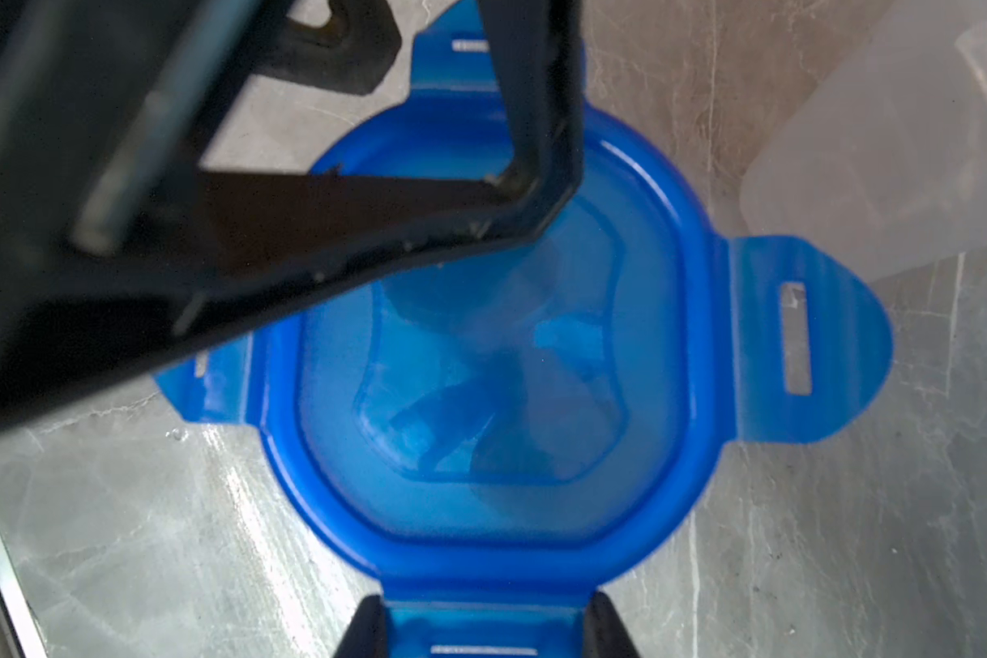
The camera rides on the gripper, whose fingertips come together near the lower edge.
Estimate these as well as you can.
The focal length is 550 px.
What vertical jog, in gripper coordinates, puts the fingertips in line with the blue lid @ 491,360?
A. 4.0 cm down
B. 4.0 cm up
B
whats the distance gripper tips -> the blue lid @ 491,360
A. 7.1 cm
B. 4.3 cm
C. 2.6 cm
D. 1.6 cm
B
